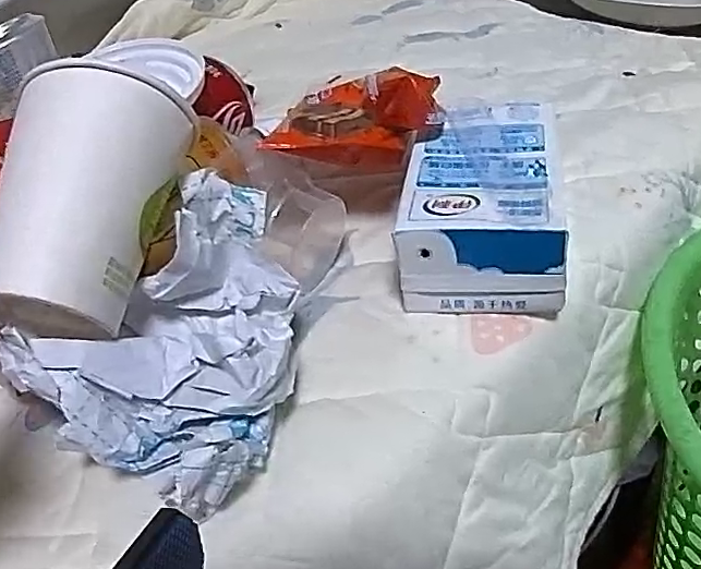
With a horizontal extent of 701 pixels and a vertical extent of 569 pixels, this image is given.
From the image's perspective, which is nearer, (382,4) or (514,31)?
(514,31)

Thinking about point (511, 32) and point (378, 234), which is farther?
point (511, 32)

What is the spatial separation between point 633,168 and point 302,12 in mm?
436

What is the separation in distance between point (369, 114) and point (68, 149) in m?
0.147

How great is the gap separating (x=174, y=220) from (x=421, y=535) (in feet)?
0.466

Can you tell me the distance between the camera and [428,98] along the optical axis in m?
0.287

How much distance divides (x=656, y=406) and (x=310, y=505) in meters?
0.151

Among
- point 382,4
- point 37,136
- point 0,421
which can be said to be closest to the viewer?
point 37,136

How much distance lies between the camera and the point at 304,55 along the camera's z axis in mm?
535

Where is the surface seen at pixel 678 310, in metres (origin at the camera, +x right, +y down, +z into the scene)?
(0.162, 0.012, 0.304)

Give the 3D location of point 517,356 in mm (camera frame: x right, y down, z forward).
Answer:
(64, 28, 253)

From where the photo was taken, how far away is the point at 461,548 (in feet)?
0.767

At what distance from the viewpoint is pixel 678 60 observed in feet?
1.390

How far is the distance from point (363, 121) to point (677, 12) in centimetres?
35.7

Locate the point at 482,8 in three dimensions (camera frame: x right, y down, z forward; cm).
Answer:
(11.2, -25.3, 56.5)

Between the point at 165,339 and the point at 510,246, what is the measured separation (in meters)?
0.128

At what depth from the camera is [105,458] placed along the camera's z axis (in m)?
0.215

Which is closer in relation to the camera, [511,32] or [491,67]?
[491,67]

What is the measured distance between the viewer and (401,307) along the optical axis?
27.4 cm

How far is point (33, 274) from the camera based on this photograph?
19.6cm

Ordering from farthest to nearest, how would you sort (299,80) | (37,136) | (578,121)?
(299,80) → (578,121) → (37,136)

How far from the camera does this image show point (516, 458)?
253mm

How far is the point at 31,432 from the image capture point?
0.257 metres
